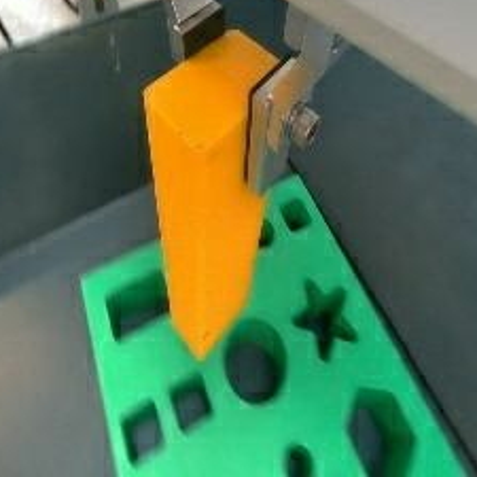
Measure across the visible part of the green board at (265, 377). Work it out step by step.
Real span ≈ 22.8 cm
Opposite edges: (114, 449), (381, 324)
Span in the image = sqrt((381 - 114)^2 + (449 - 324)^2) = 295 px
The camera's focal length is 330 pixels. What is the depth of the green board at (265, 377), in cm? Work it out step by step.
Distance from the camera = focal length * real span / span in the image = 330 * 22.8 / 295 = 25.5 cm
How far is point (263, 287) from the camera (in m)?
0.295
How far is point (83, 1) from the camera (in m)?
0.332
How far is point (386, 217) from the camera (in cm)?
34.1
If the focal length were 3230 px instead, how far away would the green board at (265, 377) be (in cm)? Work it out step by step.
Distance from the camera = focal length * real span / span in the image = 3230 * 22.8 / 295 = 249.6 cm
